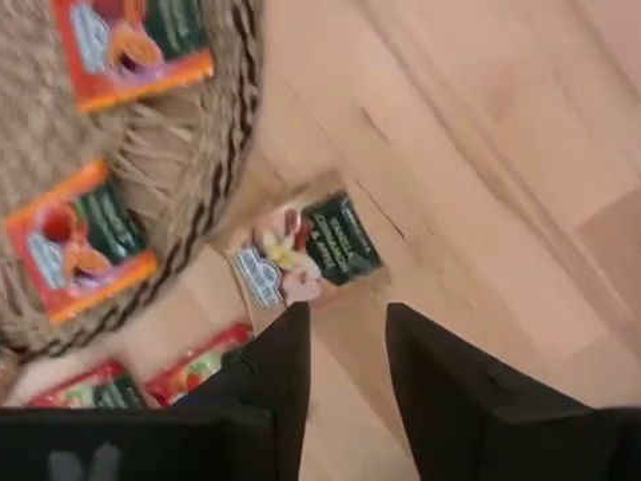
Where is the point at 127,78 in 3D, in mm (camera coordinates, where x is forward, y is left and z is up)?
(206, 93, 78)

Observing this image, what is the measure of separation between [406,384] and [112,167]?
0.625 feet

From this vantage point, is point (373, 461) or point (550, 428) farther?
point (373, 461)

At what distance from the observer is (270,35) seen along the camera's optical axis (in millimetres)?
203

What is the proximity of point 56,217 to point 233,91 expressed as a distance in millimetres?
116

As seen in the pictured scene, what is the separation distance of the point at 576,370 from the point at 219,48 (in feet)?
0.744

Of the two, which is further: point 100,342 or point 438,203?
point 100,342

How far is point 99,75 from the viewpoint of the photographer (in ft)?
0.684

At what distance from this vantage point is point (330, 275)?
21.8cm

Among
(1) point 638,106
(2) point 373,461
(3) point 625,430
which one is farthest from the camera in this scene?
(2) point 373,461

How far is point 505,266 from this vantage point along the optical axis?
0.207 metres

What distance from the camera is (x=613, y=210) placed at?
0.196 m

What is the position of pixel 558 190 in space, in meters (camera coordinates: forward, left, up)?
(0.198, -0.107, 0.023)

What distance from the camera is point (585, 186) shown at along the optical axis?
19.6 centimetres

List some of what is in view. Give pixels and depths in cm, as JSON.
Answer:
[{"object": "pale sachet", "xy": [305, 251], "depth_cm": 21.8}]

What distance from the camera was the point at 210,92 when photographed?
20.5 centimetres

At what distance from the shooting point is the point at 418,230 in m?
0.209

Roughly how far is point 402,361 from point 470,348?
17 mm
